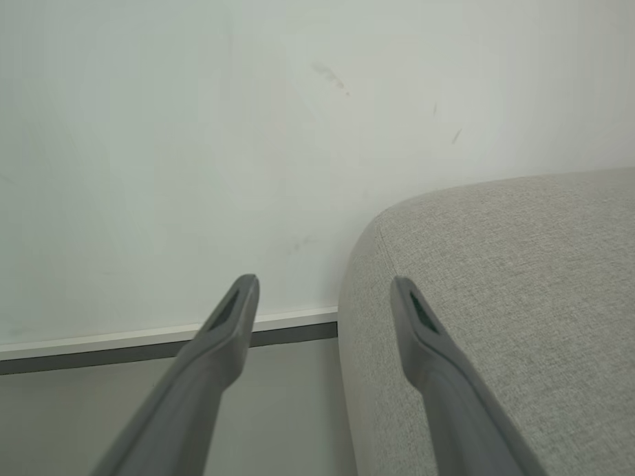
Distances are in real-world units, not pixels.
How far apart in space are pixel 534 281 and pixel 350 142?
29.9cm

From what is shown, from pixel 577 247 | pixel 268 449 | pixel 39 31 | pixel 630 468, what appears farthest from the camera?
pixel 268 449

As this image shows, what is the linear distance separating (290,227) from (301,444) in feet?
1.022

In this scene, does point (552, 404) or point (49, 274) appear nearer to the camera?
point (552, 404)

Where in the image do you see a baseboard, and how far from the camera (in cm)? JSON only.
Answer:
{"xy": [97, 347], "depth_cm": 56.5}

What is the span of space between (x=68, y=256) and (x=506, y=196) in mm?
563

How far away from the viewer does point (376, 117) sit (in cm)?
42.3

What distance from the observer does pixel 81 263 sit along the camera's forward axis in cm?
49.4

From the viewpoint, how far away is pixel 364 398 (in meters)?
0.230

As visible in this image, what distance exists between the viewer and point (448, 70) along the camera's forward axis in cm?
40.0

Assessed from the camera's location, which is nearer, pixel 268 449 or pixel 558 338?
pixel 558 338

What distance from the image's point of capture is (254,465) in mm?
431

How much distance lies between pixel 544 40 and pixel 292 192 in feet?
1.153

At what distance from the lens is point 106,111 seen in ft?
1.301

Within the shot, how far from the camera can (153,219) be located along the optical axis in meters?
0.468

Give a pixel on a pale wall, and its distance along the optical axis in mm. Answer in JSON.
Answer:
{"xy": [164, 128], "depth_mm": 411}

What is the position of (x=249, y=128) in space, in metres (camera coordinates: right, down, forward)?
(-0.083, -0.132, 0.418)

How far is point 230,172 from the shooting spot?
1.459 ft

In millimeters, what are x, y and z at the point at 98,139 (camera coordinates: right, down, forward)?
(-261, -117, 411)
